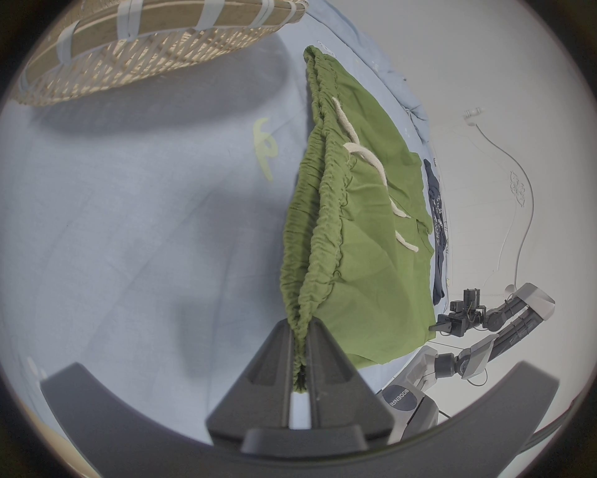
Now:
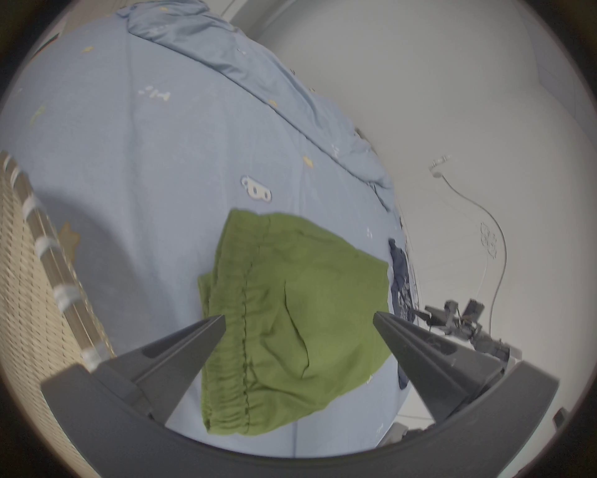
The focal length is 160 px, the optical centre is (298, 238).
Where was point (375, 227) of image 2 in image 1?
[411, 136]
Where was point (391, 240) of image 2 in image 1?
[426, 160]
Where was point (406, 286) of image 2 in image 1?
[438, 208]
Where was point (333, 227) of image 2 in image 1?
[377, 100]
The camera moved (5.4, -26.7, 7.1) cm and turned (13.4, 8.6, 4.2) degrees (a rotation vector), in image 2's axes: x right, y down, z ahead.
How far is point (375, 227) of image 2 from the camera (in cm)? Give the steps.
Same point in image 1: (411, 136)
Lens distortion: too large to triangulate
Estimated depth ~ 57.6 cm
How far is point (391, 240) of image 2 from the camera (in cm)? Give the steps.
Same point in image 1: (426, 160)
Lens distortion: too large to triangulate
Estimated depth ~ 67.7 cm
